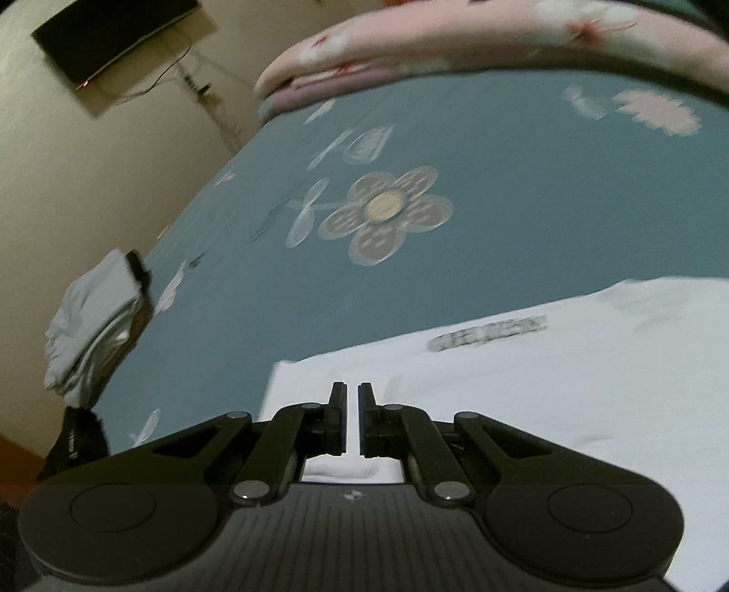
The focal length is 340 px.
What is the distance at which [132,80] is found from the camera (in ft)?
3.27

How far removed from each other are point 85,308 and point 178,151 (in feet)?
3.39

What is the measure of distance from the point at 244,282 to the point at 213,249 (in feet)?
0.60

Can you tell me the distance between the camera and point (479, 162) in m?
0.39

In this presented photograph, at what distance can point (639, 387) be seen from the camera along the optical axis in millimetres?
174

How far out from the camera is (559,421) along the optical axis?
195 millimetres

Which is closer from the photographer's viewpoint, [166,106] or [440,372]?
[440,372]

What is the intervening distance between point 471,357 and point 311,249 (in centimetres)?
26.5

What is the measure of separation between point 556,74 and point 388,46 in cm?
38.3

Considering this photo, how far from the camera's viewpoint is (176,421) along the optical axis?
39.5cm

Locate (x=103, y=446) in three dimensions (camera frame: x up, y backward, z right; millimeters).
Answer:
(-244, -458, -452)

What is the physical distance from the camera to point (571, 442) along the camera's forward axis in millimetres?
183

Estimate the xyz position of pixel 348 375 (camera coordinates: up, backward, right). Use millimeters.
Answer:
(-56, -302, -4)

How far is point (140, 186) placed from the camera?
3.899 ft

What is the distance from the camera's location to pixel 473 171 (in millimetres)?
380

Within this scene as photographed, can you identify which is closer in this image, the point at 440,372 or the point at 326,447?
the point at 326,447

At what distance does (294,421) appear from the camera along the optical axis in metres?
0.09

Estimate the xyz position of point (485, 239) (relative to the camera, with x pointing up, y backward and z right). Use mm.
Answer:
(73, -317, 133)

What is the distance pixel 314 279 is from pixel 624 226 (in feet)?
1.16

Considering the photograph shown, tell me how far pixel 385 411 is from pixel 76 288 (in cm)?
82.7

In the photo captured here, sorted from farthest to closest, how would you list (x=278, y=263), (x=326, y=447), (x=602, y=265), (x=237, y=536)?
(x=278, y=263) → (x=602, y=265) → (x=326, y=447) → (x=237, y=536)

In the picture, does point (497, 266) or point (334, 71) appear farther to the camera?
point (334, 71)

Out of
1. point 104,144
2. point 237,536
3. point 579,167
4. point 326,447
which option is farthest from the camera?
point 104,144
